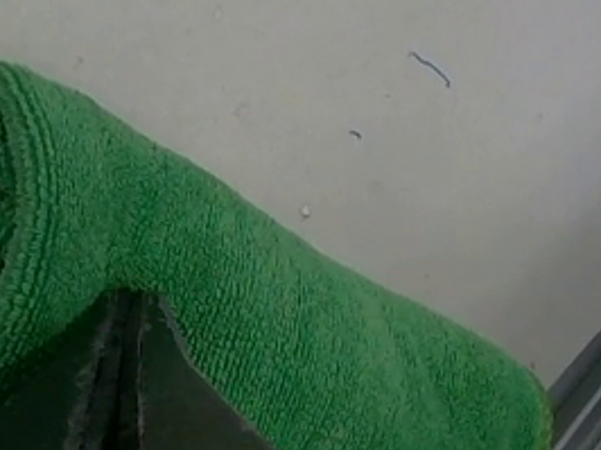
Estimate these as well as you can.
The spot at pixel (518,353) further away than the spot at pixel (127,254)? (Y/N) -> Y.
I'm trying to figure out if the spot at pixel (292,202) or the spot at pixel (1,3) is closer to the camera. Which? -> The spot at pixel (1,3) is closer.
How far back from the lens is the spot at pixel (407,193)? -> It's roughly 27.7cm from the lens.
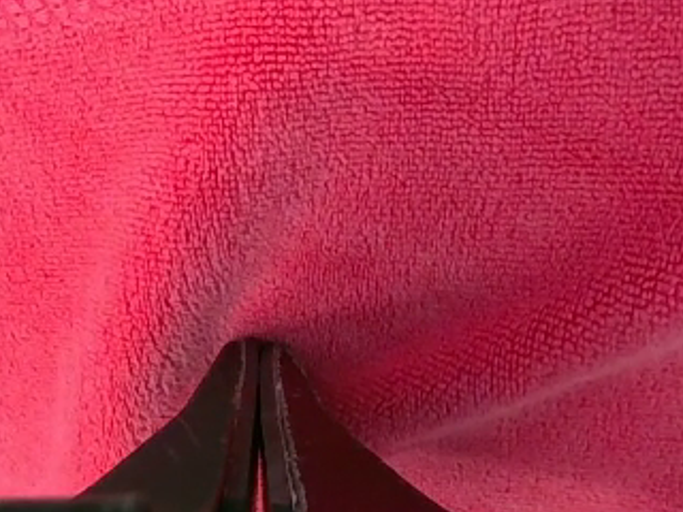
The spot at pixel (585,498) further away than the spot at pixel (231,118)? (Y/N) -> Y.
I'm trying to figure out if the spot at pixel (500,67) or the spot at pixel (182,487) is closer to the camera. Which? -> The spot at pixel (182,487) is closer.
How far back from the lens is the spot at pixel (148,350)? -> It's roughly 15.5cm from the lens.
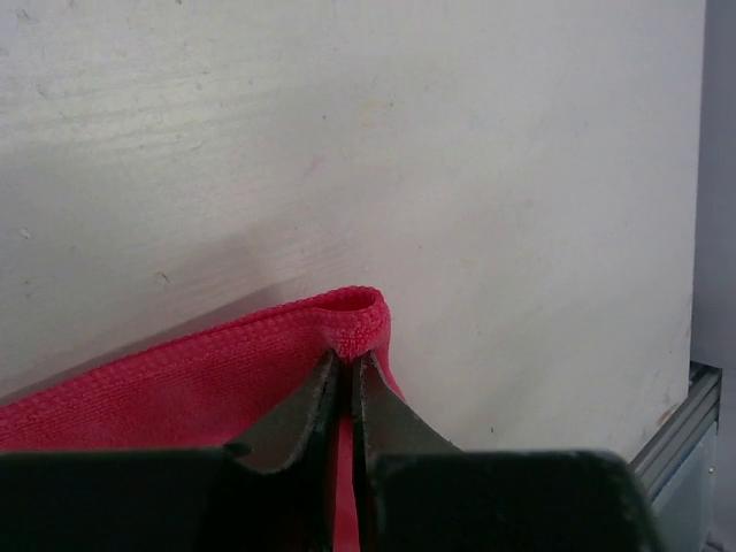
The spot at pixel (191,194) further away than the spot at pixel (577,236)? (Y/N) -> N.
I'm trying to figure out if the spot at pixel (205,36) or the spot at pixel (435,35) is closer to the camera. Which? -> The spot at pixel (205,36) is closer.
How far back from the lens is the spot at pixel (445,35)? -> It's roughly 21.3cm from the lens.
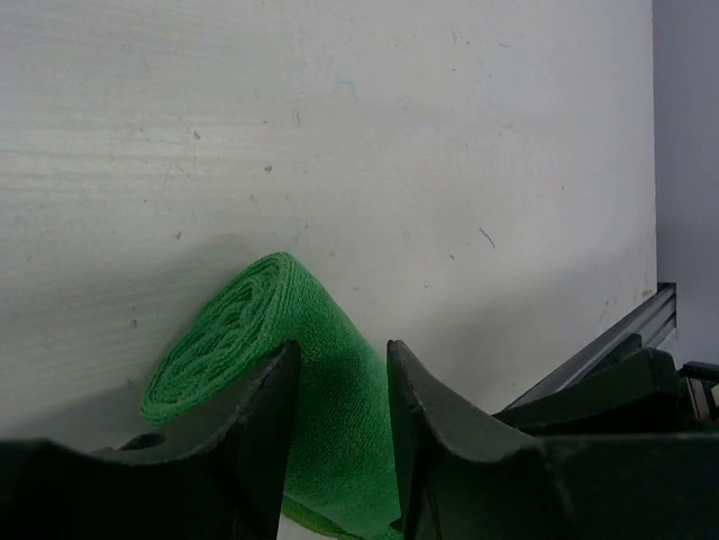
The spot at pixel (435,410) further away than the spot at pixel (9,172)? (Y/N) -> N.
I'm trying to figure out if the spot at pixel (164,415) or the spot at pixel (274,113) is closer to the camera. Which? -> The spot at pixel (164,415) is closer.
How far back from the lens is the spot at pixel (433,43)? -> It's roughly 26.6cm from the lens.
